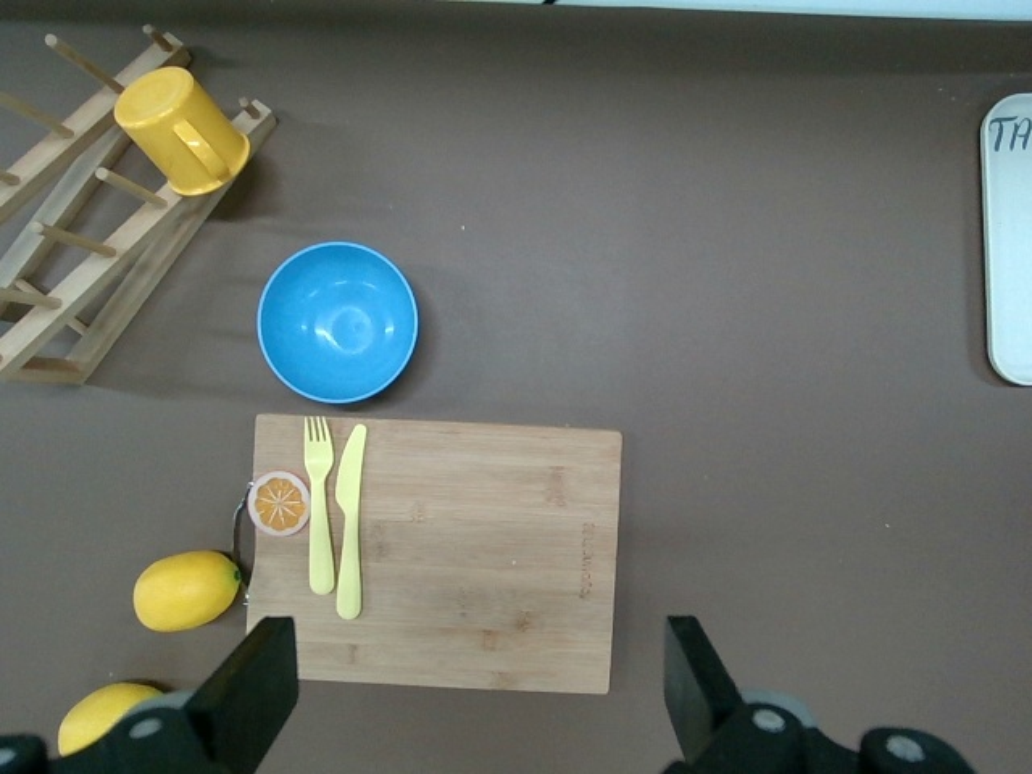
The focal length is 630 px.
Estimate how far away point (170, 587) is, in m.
0.518
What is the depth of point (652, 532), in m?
0.572
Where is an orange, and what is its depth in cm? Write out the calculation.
Position in the image: (278, 499)
Opposite edges: (278, 471), (278, 536)
Apparent span = 536 - 471 = 65 px
True span ~ 5.8 cm
Distance from the camera = focal length * true span / apparent span = 630 * 5.8 / 65 = 56.2 cm
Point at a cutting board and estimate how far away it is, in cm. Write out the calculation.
Position in the image: (489, 539)
Opposite edges: (257, 545), (614, 562)
Apparent span = sqrt((614 - 257)**2 + (562 - 545)**2) = 357 px
True span ~ 32.2 cm
Distance from the camera = focal length * true span / apparent span = 630 * 32.2 / 357 = 56.8 cm
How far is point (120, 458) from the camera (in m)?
0.573
